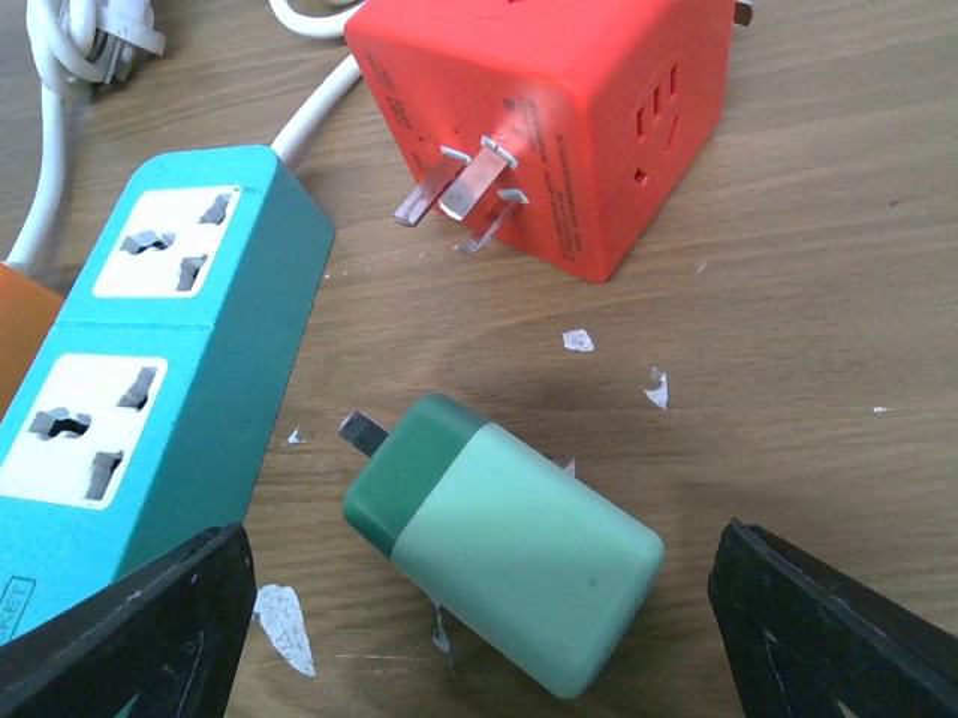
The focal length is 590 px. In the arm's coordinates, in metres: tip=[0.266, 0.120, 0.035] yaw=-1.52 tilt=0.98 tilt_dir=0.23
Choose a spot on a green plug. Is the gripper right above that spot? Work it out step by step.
Green plug: at (533, 560)
Where the gripper would land: (484, 562)
Offset right in the image ≈ 0.010 m
Offset up in the image ≈ -0.003 m
Image right, in the arm's axes = (cos(yaw), sin(yaw)) = (cos(-1.52), sin(-1.52)) = (0.051, -0.999)
Image up, in the arm's axes = (-sin(yaw), cos(yaw)) = (0.999, 0.051)
Move = offset right * image right + offset up * image up = 0.010 * (0.051, -0.999) + (-0.003) * (0.999, 0.051) = (-0.002, -0.010) m
New position = tip + move = (0.266, 0.120) + (-0.002, -0.010) = (0.264, 0.110) m
Length of the move = sqrt((-0.002)^2 + (-0.010)^2) = 0.010 m
Lined up (within 0.02 m)? 0.010 < 0.02, so yes
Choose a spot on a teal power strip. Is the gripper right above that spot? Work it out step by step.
Teal power strip: at (141, 418)
Where the gripper would land: (484, 562)
Offset right in the image ≈ -0.073 m
Offset up in the image ≈ 0.032 m
Image right, in the arm's axes = (cos(yaw), sin(yaw)) = (cos(-1.52), sin(-1.52)) = (0.051, -0.999)
Image up, in the arm's axes = (-sin(yaw), cos(yaw)) = (0.999, 0.051)
Move = offset right * image right + offset up * image up = -0.073 * (0.051, -0.999) + 0.032 * (0.999, 0.051) = (0.028, 0.075) m
New position = tip + move = (0.266, 0.120) + (0.028, 0.075) = (0.294, 0.195) m
Length of the move = sqrt(0.028^2 + 0.075^2) = 0.080 m
Lined up (within 0.02 m)? 0.080 >= 0.02, so no
